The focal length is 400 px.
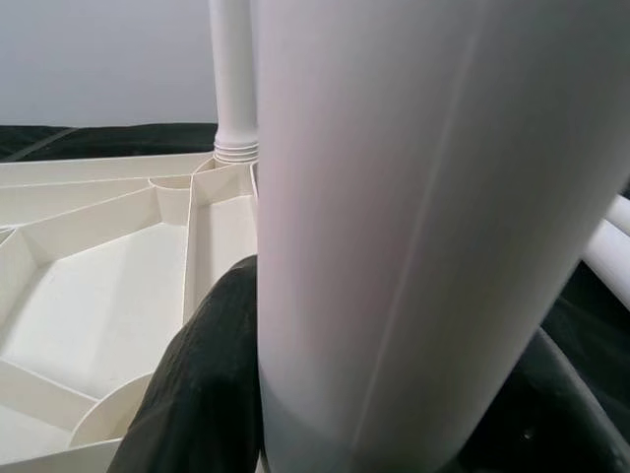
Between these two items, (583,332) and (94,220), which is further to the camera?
(94,220)

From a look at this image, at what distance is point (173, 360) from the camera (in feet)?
0.194

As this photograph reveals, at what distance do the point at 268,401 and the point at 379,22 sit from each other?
5.4cm

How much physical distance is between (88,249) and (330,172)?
321 millimetres

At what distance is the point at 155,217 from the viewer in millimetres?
357

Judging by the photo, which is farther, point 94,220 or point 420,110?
point 94,220

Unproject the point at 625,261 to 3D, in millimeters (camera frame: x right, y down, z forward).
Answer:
(185, 19, 235)

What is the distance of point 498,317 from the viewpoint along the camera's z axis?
2.28 inches

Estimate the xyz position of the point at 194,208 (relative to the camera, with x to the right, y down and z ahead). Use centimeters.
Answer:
(-10.8, -2.0, 35.1)

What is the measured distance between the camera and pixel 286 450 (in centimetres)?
6.3

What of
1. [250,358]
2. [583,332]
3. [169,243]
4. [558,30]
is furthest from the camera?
[169,243]

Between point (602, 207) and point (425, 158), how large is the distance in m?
0.026

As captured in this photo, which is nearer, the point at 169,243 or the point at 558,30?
the point at 558,30

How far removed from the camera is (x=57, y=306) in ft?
0.820

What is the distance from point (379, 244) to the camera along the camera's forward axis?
0.172 ft

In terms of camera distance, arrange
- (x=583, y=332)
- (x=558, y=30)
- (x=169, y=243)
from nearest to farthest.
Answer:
(x=558, y=30) → (x=583, y=332) → (x=169, y=243)

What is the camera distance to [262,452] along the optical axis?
0.067 metres

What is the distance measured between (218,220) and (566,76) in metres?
0.317

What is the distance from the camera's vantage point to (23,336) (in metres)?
0.225

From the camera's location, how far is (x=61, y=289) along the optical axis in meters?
0.266

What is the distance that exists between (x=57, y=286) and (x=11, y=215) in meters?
0.130

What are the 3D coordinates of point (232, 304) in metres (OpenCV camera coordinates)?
(-0.014, 0.012, 0.066)

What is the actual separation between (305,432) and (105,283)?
0.256 meters
